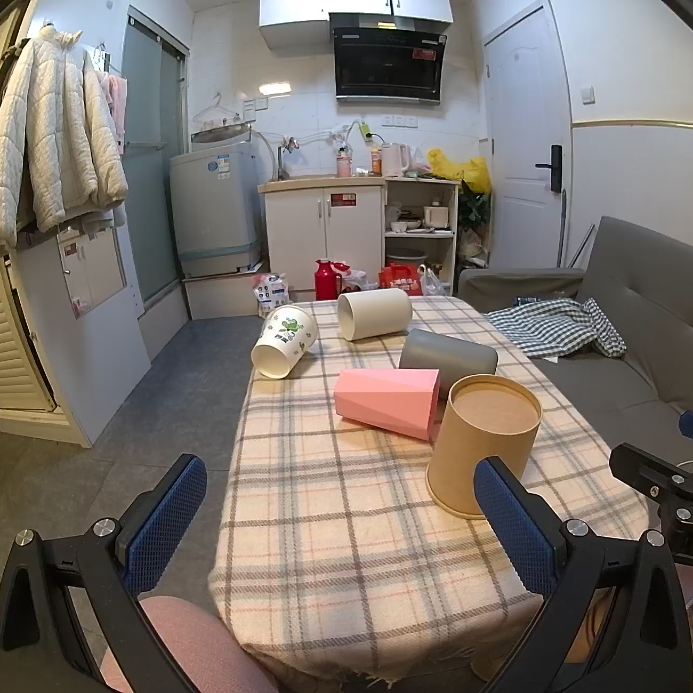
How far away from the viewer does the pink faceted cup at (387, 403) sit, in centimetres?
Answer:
roughly 29.7 centimetres
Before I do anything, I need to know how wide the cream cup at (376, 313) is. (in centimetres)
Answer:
roughly 6.9 centimetres
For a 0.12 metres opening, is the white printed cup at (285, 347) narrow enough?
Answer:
yes
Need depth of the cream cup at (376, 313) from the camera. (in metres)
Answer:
roughly 0.470 metres
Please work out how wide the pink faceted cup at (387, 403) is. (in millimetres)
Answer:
roughly 58 millimetres
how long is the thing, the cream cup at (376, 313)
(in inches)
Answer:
roughly 4.6 inches
